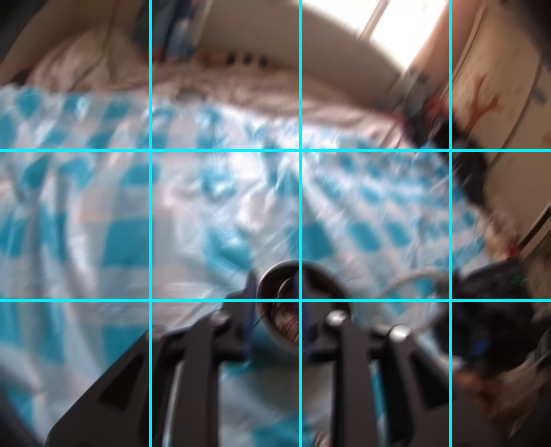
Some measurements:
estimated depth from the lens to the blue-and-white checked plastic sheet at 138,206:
20.1 cm.
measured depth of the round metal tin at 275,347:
15.0 cm.
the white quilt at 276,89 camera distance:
67.0 cm.
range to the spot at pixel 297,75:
78.5 cm.
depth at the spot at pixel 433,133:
70.4 cm.
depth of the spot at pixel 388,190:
49.6 cm.
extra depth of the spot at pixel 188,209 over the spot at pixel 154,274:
6.4 cm.
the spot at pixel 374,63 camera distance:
85.1 cm.
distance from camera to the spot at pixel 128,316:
13.8 cm.
